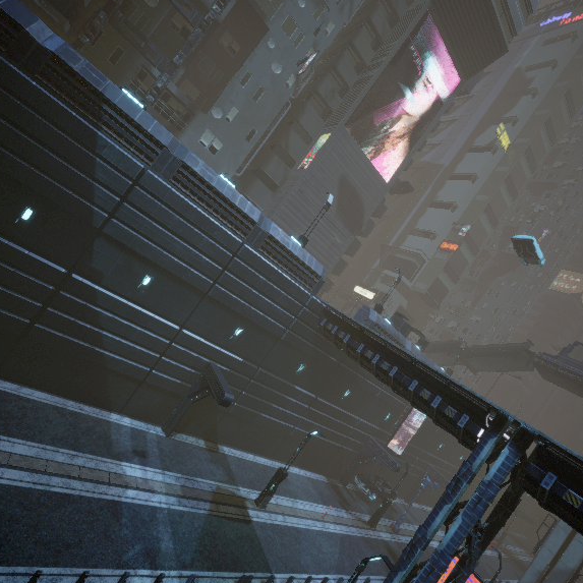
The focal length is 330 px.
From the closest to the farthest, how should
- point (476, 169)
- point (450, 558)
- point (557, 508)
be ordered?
point (557, 508)
point (450, 558)
point (476, 169)

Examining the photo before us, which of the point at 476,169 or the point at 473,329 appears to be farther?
the point at 473,329

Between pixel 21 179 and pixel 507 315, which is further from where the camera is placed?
pixel 507 315

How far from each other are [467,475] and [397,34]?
3860 centimetres

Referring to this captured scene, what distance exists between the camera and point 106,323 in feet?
54.4

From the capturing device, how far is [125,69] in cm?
2390

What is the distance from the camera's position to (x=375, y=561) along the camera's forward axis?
2148 centimetres

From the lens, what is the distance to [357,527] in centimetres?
2403

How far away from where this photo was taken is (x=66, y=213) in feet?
48.2

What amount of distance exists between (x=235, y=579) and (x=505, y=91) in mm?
78380

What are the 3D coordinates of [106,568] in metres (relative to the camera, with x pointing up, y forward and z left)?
(-9.23, 10.92, 6.16)

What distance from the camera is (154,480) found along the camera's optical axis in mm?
15711

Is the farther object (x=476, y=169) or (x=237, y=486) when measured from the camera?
(x=476, y=169)

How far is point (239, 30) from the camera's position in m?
29.9

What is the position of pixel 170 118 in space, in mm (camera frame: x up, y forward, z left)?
(14121, 26849, 9858)

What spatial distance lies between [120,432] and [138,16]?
27610mm

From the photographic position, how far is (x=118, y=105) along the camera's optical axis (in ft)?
48.0

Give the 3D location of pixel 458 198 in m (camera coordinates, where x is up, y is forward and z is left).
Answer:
(15.40, 53.76, -27.83)

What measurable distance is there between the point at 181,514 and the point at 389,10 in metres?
45.8

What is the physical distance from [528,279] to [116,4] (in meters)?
71.2

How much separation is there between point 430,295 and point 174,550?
50547 mm

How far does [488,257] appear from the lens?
219 feet

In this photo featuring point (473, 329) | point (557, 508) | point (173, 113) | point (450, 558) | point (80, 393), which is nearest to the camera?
point (557, 508)
